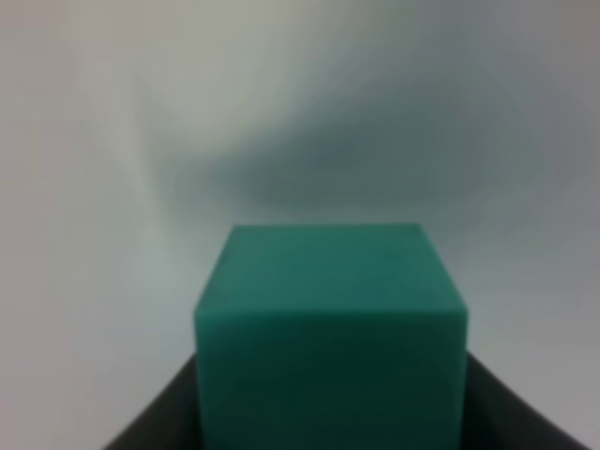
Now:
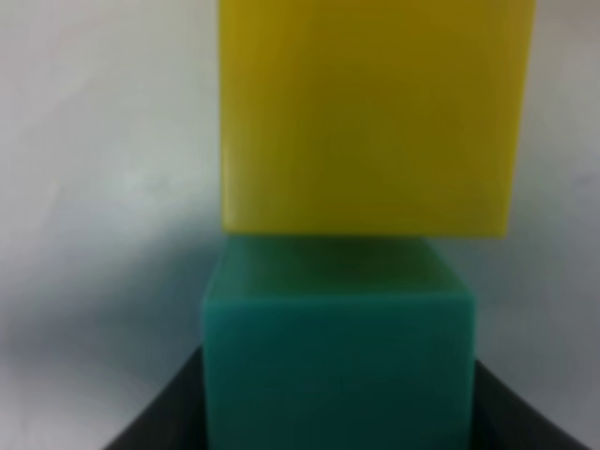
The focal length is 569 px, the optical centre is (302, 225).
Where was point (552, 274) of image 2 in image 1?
out of view
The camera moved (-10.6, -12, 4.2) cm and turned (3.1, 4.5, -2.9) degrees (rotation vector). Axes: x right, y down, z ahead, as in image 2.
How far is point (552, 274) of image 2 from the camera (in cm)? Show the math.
In image 1: out of view, so can't triangulate
Depth by eye ≈ 12.6 cm
